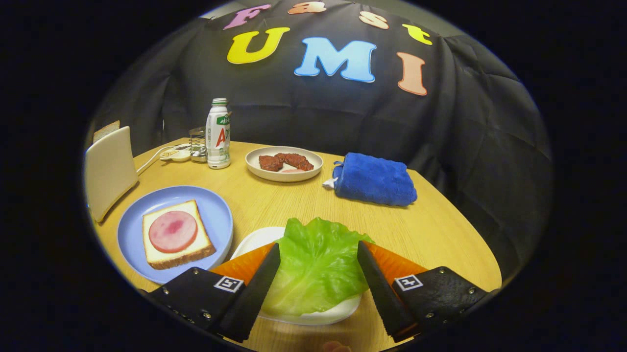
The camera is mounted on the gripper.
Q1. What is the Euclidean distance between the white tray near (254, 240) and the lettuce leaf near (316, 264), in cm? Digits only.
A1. 9.7

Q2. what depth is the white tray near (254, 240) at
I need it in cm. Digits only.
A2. 18.7

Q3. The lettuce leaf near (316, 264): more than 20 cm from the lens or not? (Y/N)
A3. N

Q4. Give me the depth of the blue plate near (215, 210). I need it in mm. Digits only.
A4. 208

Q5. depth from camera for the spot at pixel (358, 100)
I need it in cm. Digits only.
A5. 60.1

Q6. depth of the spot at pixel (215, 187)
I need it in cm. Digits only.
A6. 30.5

